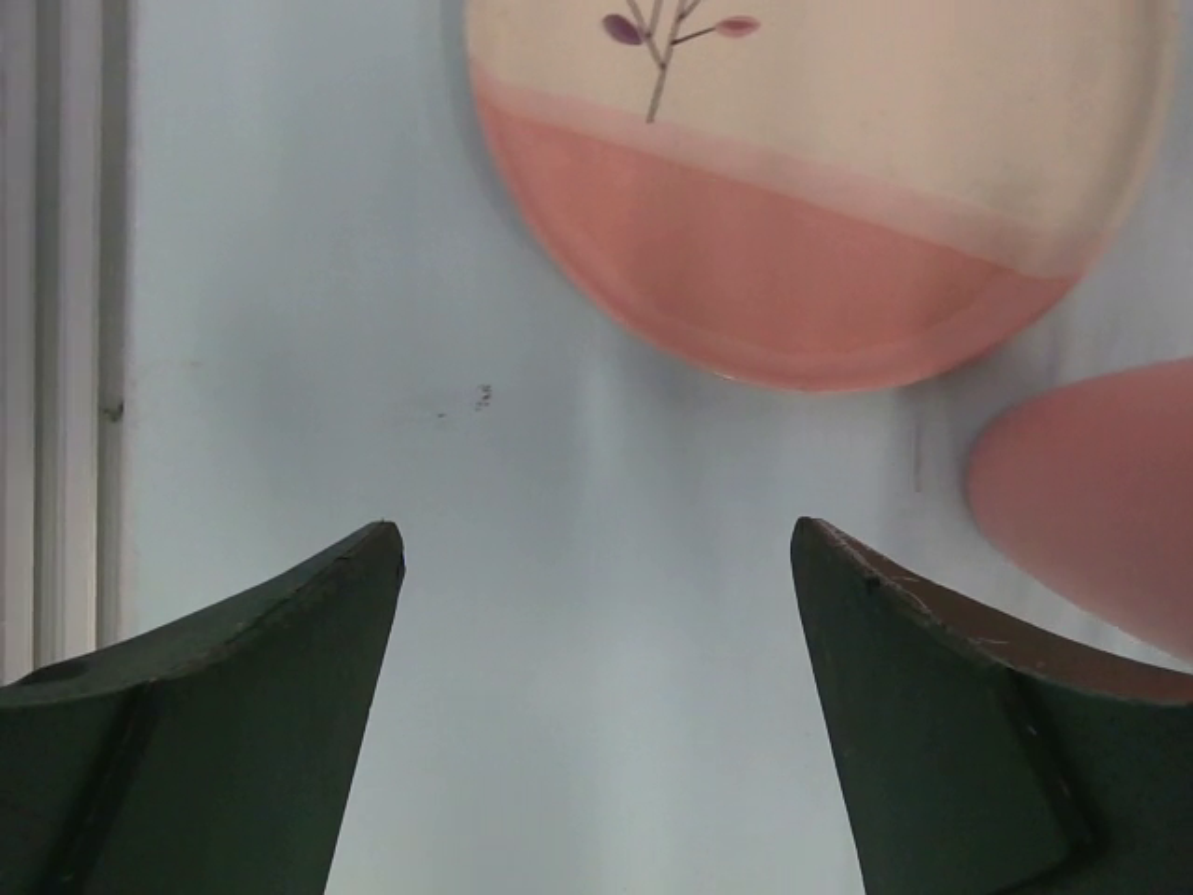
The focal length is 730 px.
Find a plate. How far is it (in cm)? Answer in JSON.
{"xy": [813, 194], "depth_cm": 22.0}
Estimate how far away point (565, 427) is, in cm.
22.4
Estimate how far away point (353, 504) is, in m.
0.221
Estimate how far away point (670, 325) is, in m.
0.216
